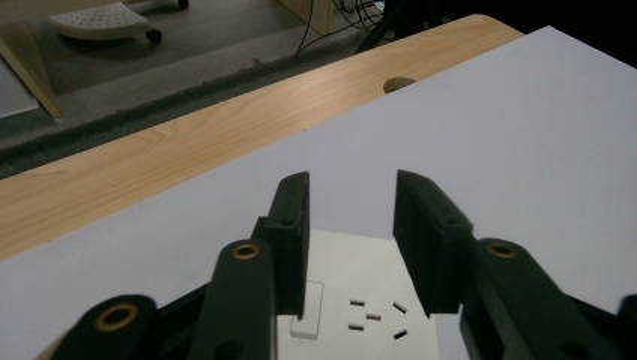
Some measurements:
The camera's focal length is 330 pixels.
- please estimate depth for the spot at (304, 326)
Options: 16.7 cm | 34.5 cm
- 16.7 cm
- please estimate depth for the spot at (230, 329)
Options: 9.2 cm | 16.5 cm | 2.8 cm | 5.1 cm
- 5.1 cm
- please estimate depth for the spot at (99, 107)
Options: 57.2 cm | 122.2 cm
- 122.2 cm
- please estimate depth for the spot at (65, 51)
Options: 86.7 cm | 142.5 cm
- 142.5 cm
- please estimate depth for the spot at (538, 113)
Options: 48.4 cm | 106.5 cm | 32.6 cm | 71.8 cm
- 32.6 cm
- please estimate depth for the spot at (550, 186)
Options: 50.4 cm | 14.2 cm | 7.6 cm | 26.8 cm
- 26.8 cm
